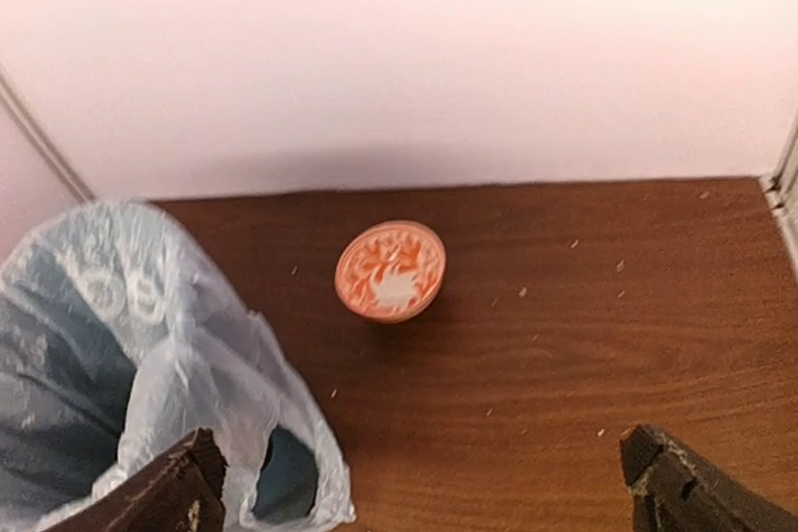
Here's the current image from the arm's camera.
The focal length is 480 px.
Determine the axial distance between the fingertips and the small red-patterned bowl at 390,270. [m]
About 0.397 metres
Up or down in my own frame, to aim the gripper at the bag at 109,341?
Down
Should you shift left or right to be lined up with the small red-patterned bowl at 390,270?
Left
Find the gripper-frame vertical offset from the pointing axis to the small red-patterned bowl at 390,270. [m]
Down 0.191 metres
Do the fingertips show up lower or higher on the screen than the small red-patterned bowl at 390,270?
Lower
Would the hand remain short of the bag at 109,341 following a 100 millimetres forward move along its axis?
Yes
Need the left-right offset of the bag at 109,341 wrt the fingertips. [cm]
Left 25.4 centimetres
